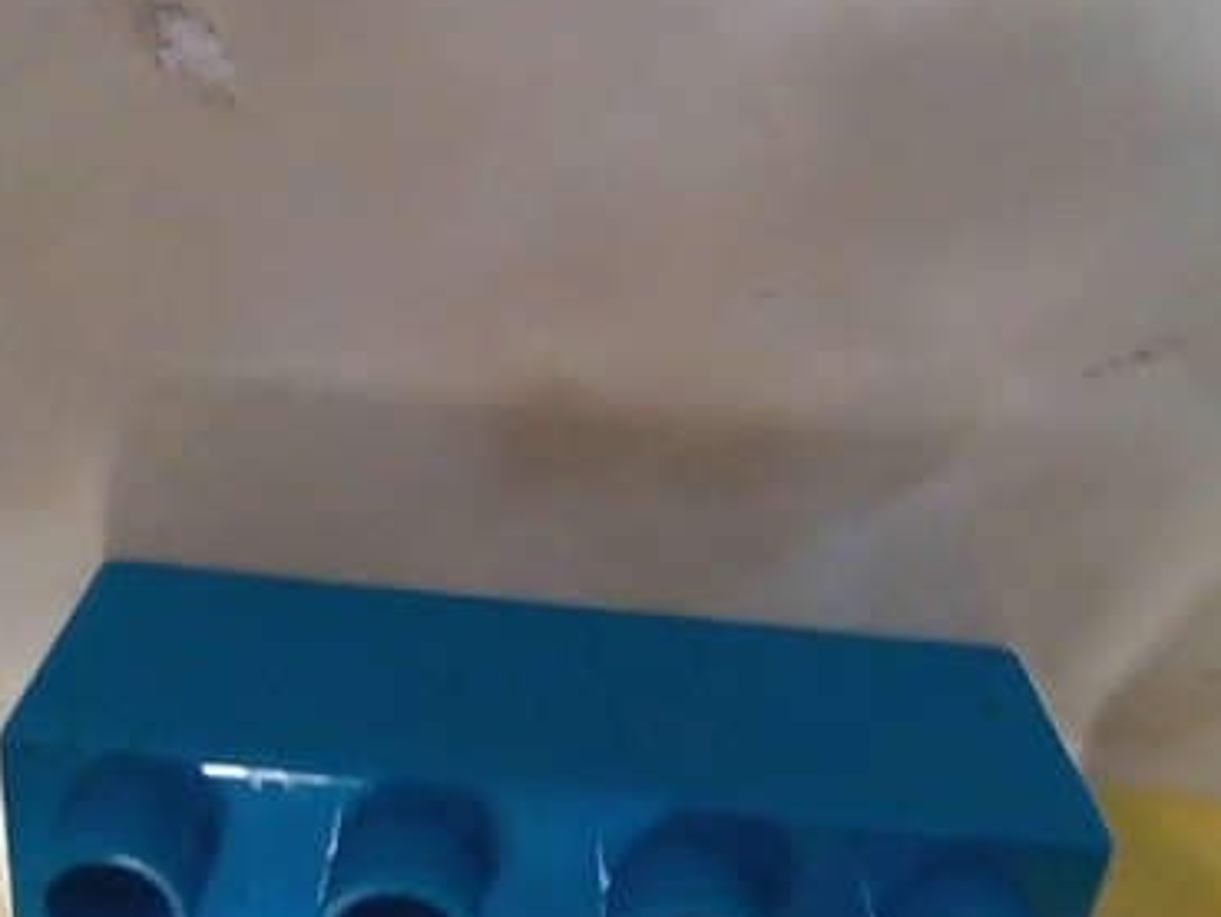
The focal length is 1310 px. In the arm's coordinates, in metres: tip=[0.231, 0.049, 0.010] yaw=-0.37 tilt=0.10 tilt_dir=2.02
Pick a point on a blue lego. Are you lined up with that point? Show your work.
Blue lego: at (385, 865)
Where the gripper would land: (509, 857)
Error right in the picture ≈ -0.005 m
Error up in the picture ≈ 0.014 m
Picture right, in the arm's axes = (cos(yaw), sin(yaw)) = (cos(-0.37), sin(-0.37)) = (0.932, -0.362)
Picture up, in the arm's axes = (-sin(yaw), cos(yaw)) = (0.362, 0.932)
Move = error right × picture right + error up × picture up = -0.005 × (0.932, -0.362) + 0.014 × (0.362, 0.932) = (0.000, 0.015) m
New position = tip + move = (0.231, 0.049) + (0.000, 0.015) = (0.231, 0.064) m
Distance to move = √(0.000² + 0.015²) = 0.015 m
Lined up (within 0.02 m)? 0.015 < 0.02, so yes
